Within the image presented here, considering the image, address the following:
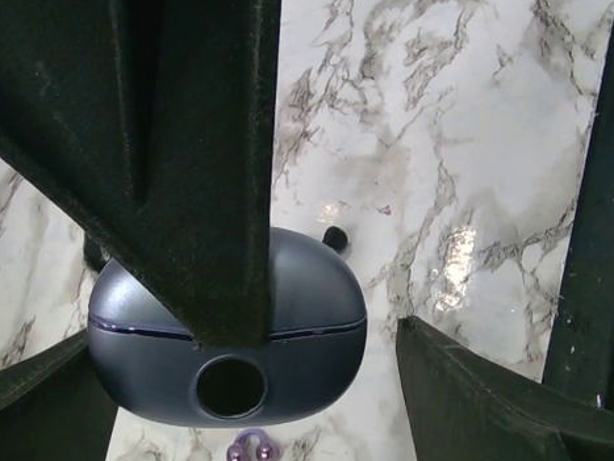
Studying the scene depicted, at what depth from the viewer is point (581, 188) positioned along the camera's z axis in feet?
0.998

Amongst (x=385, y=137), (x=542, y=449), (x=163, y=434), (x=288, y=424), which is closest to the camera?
(x=542, y=449)

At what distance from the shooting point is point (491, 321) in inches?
11.20

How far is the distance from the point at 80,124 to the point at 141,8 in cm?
2.1

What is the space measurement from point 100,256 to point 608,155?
1.141 ft

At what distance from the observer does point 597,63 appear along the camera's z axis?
334 mm

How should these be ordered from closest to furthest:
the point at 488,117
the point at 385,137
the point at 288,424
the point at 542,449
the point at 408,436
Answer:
1. the point at 542,449
2. the point at 408,436
3. the point at 288,424
4. the point at 488,117
5. the point at 385,137

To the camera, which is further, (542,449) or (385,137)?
(385,137)

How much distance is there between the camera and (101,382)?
11.3 cm

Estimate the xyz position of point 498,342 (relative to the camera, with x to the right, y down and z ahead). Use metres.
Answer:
(0.103, 0.060, 0.277)

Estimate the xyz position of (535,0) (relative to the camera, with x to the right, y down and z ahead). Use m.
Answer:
(0.158, -0.159, 0.373)

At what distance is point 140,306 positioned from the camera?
104 millimetres

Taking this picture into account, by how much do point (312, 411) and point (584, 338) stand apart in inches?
8.09

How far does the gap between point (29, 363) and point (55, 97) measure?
55 mm

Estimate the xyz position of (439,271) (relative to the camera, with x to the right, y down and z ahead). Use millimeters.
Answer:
(78, 24, 307)

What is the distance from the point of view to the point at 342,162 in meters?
0.371

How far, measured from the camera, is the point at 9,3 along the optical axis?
8.0 centimetres

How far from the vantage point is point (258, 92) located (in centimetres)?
8.5

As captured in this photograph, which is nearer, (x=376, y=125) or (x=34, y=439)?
(x=34, y=439)

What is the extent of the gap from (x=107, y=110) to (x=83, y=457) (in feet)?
0.259

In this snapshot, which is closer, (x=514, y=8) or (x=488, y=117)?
(x=488, y=117)

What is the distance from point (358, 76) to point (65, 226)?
0.283 metres

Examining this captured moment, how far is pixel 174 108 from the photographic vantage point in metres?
0.088
